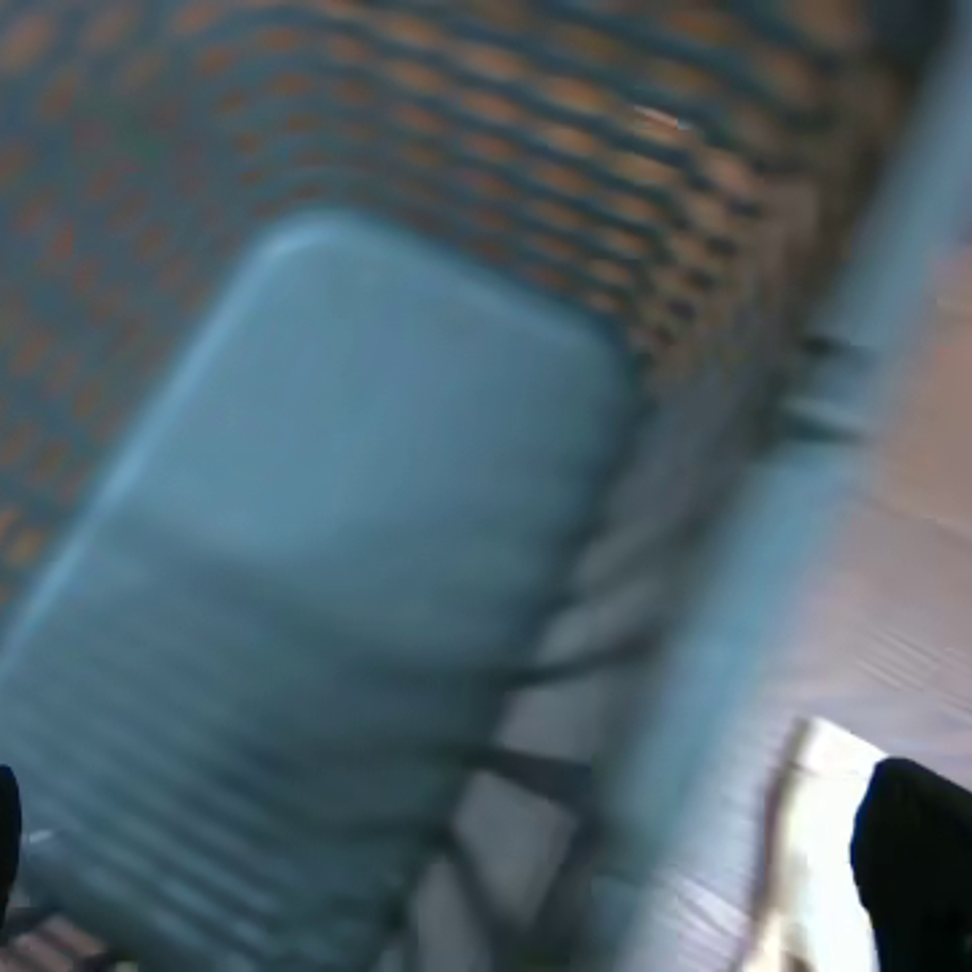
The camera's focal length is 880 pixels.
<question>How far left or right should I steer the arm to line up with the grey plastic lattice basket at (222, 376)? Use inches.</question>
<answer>left by 4.0</answer>
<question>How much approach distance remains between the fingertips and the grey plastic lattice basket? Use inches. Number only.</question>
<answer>14.1</answer>
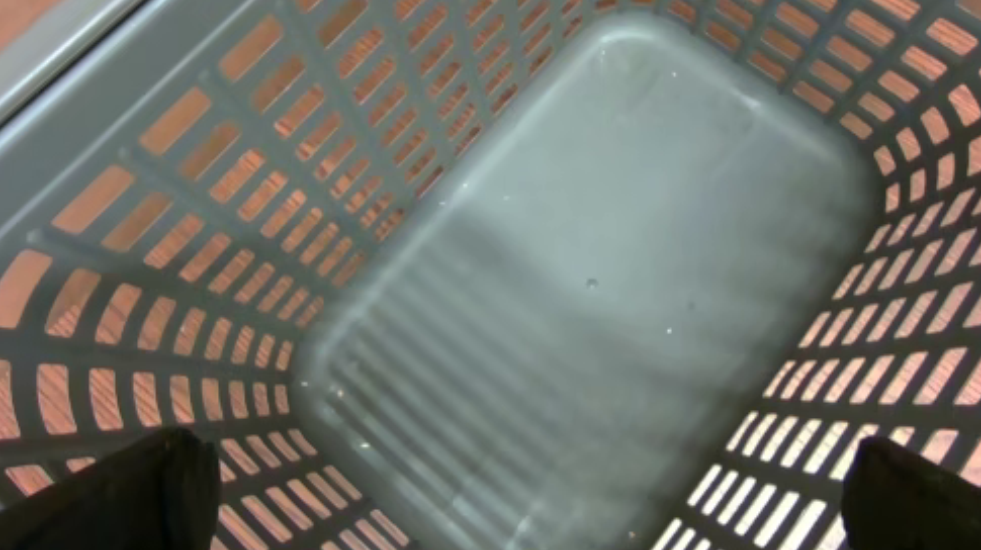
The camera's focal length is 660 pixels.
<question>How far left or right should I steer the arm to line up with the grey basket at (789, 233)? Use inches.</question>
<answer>right by 6.1</answer>
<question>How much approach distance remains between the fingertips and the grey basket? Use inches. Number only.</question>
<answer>10.7</answer>
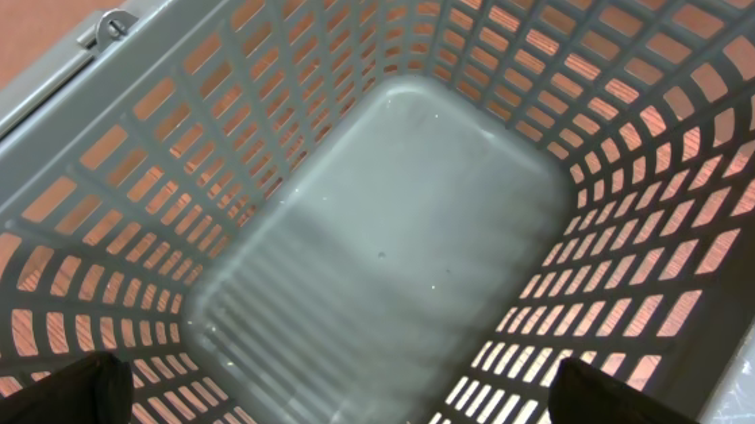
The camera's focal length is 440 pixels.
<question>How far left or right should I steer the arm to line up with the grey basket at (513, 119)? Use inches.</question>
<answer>right by 6.1</answer>
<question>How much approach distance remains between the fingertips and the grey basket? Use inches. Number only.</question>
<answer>12.2</answer>
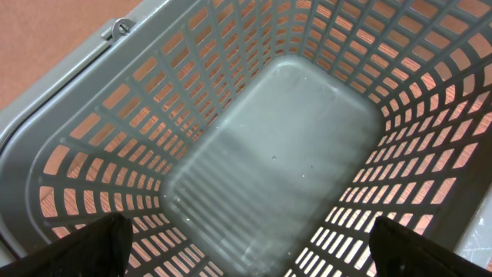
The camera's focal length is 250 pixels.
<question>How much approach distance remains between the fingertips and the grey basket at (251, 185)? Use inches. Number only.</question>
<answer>8.9</answer>
